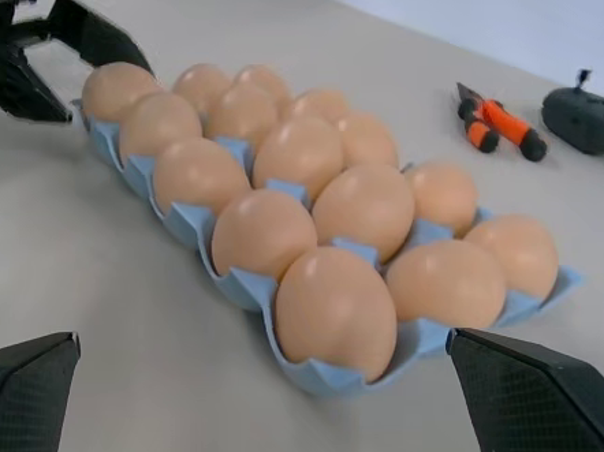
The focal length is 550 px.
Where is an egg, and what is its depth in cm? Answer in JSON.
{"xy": [334, 305], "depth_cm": 17.8}
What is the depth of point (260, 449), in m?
0.17
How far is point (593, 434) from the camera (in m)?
0.06
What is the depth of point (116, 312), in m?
0.22
